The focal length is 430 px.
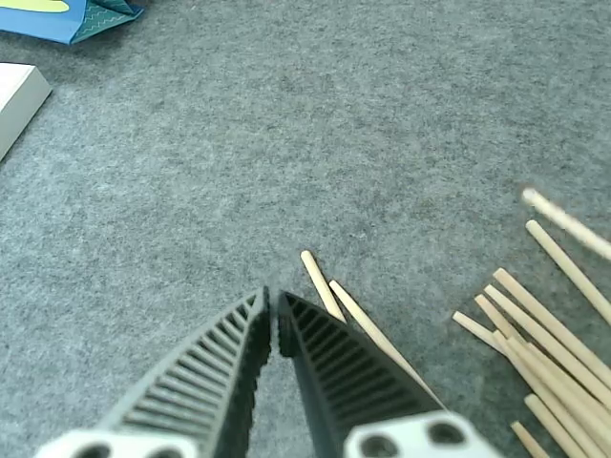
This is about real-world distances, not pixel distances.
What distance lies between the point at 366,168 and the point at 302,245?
6.2 cm

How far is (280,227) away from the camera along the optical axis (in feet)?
0.791

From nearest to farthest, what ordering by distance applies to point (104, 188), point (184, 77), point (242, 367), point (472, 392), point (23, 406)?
point (242, 367) → point (472, 392) → point (23, 406) → point (104, 188) → point (184, 77)

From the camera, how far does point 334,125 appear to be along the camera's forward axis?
27.5 centimetres

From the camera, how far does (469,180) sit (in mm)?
242

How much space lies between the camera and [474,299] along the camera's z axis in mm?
207

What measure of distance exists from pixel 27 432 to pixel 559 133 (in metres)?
0.321

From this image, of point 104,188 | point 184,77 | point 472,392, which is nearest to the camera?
point 472,392

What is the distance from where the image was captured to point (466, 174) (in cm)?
24.4

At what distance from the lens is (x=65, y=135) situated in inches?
11.85

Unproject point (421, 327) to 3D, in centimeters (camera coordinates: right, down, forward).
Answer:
(5.6, 4.6, 20.4)

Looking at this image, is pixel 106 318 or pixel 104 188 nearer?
pixel 106 318

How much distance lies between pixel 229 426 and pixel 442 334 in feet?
0.474

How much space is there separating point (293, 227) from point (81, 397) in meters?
0.134

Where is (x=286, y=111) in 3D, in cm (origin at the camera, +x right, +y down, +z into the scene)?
(-1.1, -7.9, 28.7)

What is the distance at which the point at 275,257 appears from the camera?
232 mm

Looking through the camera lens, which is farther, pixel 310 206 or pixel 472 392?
pixel 310 206

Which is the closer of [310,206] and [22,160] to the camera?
[310,206]

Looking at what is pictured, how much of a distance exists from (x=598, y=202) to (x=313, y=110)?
0.561ft

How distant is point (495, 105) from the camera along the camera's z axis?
267 mm

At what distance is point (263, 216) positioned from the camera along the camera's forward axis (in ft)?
0.809

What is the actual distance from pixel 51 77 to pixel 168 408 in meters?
0.342

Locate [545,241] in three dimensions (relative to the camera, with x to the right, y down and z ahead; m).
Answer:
(0.120, 0.006, 0.214)
